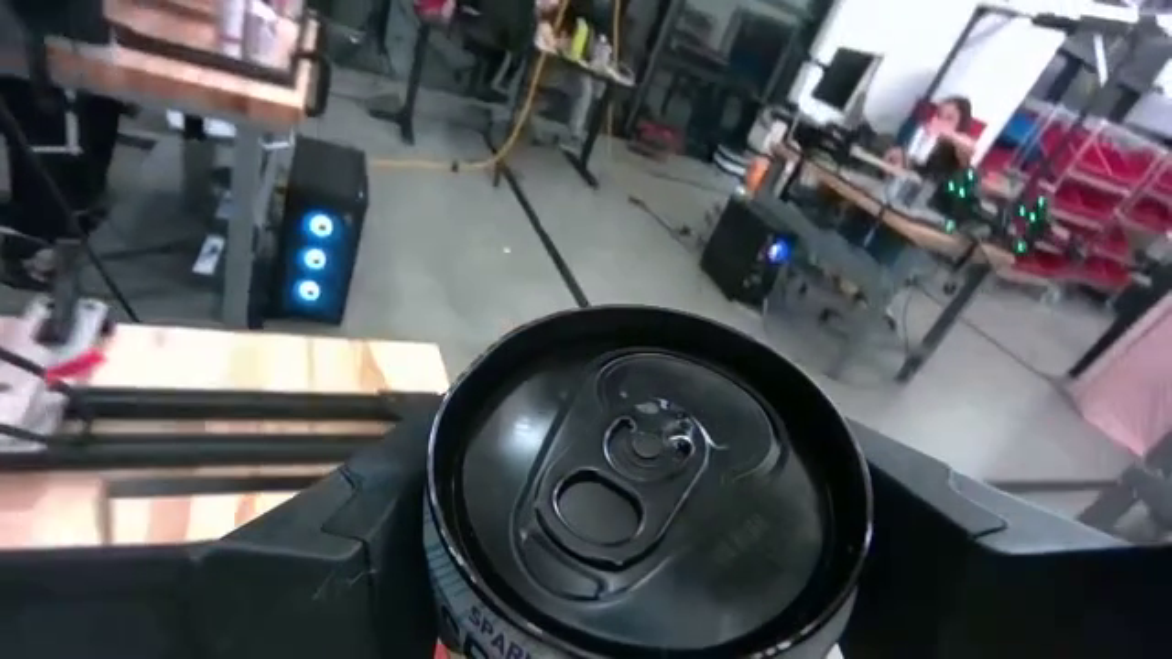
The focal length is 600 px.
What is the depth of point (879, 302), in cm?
301.1
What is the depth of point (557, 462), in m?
0.080
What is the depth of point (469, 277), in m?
2.699
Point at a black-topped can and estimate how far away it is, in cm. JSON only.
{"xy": [649, 504], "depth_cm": 7.6}
